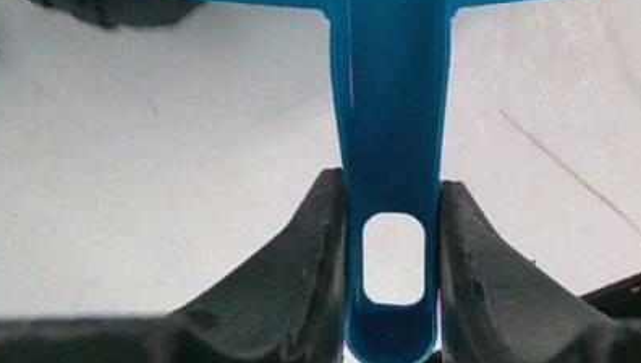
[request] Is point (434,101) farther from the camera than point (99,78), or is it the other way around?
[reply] point (99,78)
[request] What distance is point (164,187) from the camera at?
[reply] roughly 21.4 cm
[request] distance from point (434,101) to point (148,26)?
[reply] roughly 8.8 cm
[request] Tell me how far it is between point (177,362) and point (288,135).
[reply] roughly 16.4 cm
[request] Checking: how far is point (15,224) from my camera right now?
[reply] roughly 22.8 cm
